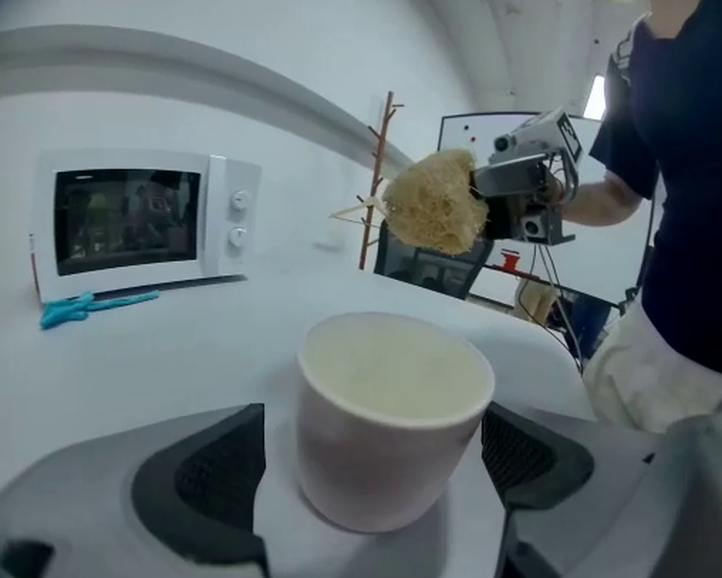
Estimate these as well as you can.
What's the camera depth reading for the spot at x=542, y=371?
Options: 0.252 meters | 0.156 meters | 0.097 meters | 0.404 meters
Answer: 0.252 meters
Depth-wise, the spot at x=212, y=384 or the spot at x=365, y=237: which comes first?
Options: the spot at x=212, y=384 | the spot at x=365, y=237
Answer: the spot at x=212, y=384
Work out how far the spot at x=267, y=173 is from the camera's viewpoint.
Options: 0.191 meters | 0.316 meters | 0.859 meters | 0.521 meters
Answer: 0.859 meters
